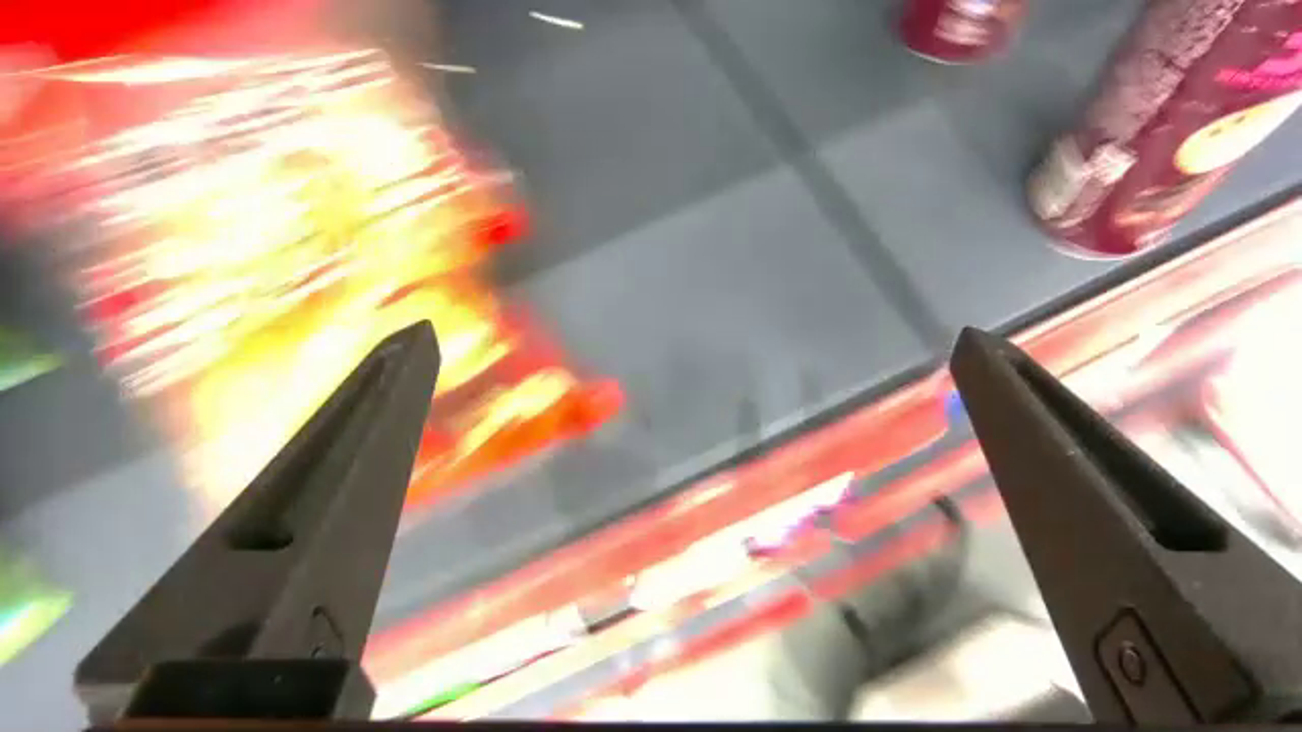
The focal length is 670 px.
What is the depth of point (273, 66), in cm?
24.9
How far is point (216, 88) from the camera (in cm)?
24.9
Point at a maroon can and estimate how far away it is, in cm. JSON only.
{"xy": [1201, 92], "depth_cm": 24.0}
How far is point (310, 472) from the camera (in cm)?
8.9
